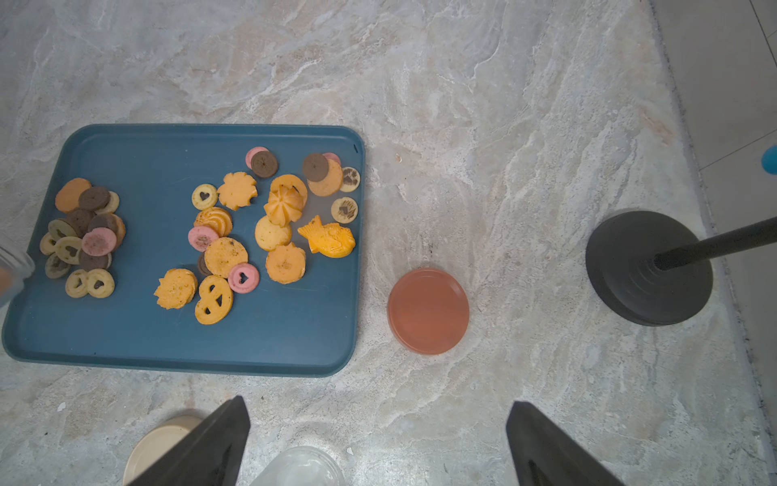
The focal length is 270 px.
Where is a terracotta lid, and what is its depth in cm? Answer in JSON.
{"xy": [427, 299], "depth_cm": 27.9}
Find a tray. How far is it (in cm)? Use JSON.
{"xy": [287, 331], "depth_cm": 29.3}
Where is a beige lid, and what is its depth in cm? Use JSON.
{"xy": [163, 438], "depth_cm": 26.9}
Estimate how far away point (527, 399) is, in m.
0.272
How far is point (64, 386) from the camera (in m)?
0.291
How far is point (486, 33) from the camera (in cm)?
37.6
